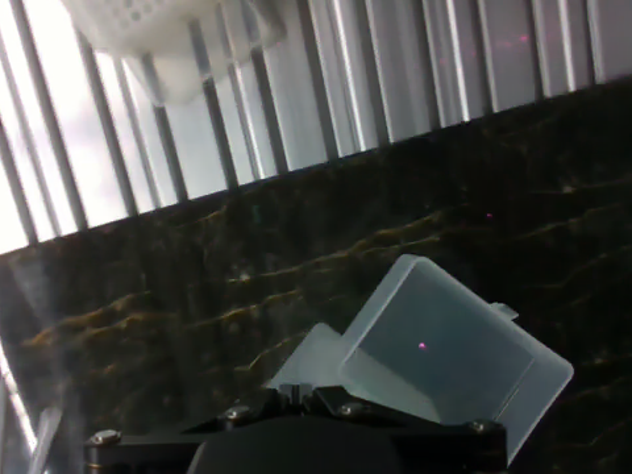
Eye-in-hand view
- Point (x=419, y=217) and point (x=61, y=300): distance? Give it in inches. Answer in JSON.
- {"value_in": 11.2}
- How far is point (x=296, y=335) from where the picture was taken? Give it in inches. Answer in JSON.
- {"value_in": 18.7}
- How far from point (x=387, y=228) is point (x=296, y=335)? Give it in inches. Answer in JSON.
- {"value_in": 4.4}
- What's the z-distance of point (x=387, y=228) from the camera? Give it in inches. Answer in JSON.
- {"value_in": 18.1}
- How far would I have to move to get from point (x=444, y=169) to point (x=623, y=287) in a straight line? Give it in inches. Answer in JSON.
- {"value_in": 6.9}
- Estimate the distance from the camera to point (x=400, y=195). Give it in inches. Answer in JSON.
- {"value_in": 17.9}
- Say the depth of point (x=61, y=300). Give it in inches. Answer in JSON.
- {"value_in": 18.2}
